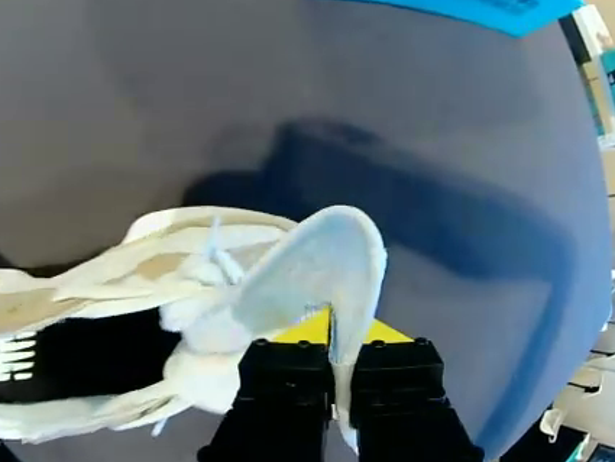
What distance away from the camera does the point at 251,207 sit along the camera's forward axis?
20.3cm

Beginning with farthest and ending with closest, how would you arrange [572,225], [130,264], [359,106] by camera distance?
[572,225], [359,106], [130,264]

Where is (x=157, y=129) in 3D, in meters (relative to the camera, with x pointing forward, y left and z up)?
(0.180, 0.104, 0.065)

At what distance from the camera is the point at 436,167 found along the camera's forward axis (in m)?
0.254

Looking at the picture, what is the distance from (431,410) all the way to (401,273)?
0.600 ft

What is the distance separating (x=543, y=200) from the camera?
0.320 meters

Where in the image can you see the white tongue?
(313, 264)

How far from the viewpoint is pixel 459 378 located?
0.268 m

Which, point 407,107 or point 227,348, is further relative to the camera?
point 407,107

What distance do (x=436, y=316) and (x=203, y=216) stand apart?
0.702 ft

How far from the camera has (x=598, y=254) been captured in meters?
0.412

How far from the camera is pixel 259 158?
0.669ft

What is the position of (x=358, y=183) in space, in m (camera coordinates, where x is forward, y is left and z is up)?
(0.228, -0.038, 0.036)

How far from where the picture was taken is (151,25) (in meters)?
0.172

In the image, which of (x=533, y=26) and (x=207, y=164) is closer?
(x=207, y=164)

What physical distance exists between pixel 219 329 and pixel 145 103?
0.505ft

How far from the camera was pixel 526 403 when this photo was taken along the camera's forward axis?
32.4 cm

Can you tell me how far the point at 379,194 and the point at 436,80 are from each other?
5.52 inches
